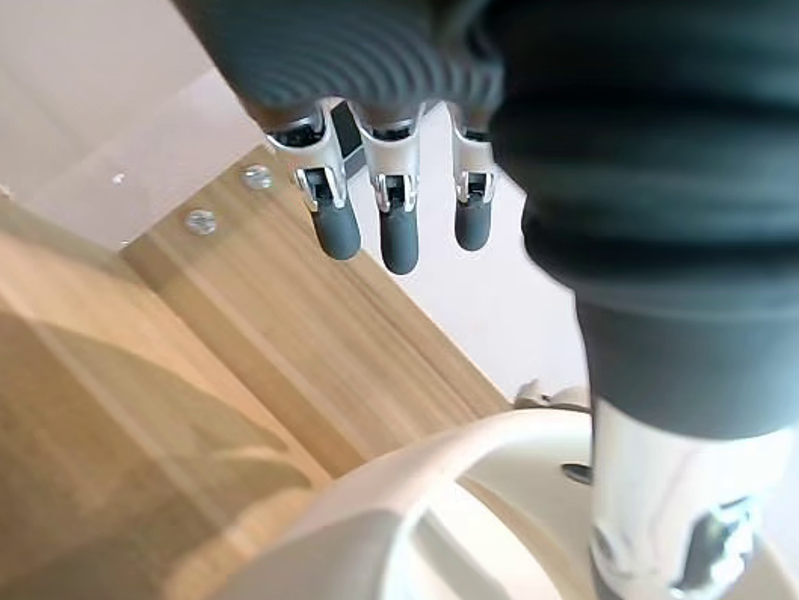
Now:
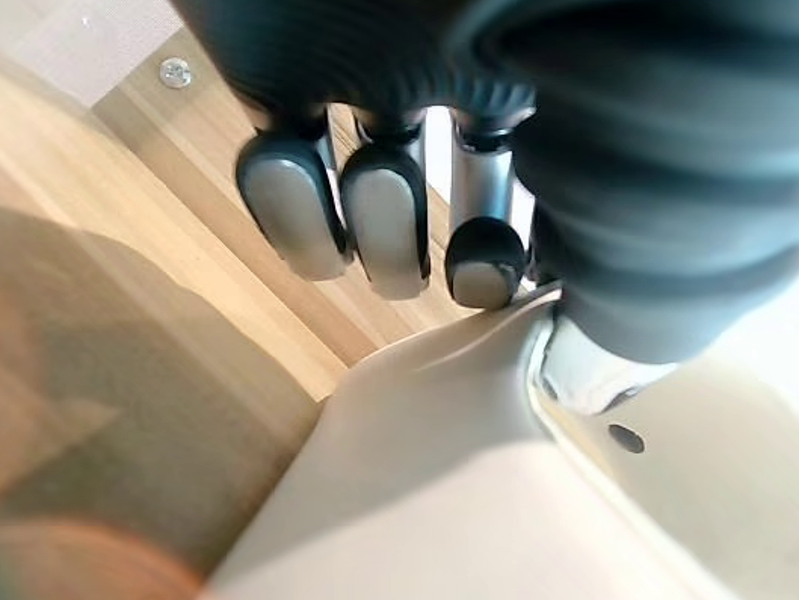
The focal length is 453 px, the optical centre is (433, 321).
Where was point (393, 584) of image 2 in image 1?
out of view
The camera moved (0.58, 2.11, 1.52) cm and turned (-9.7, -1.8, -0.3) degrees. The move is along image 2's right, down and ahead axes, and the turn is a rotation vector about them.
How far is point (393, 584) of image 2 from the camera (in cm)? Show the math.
Same point in image 1: out of view, so can't triangulate
Depth ~ 6.2 cm
